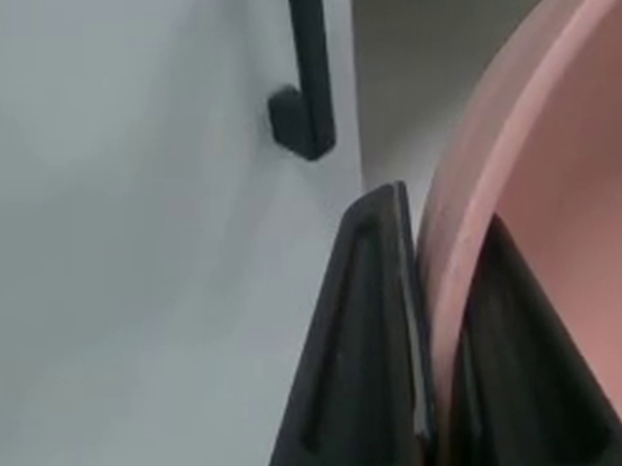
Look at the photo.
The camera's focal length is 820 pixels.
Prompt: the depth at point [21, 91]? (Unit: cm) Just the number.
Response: 20.4

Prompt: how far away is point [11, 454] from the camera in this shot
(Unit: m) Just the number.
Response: 0.274

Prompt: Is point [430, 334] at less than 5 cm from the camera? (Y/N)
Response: N

